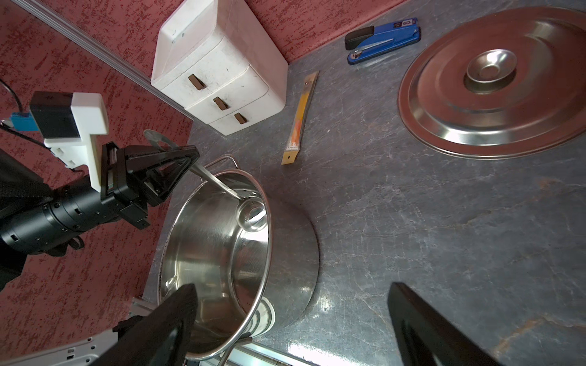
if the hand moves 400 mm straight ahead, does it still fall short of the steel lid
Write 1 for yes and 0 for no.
0
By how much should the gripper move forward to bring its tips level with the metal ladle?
about 351 mm
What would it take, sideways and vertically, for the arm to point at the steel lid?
312 mm to the right; 64 mm up
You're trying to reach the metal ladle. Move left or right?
left
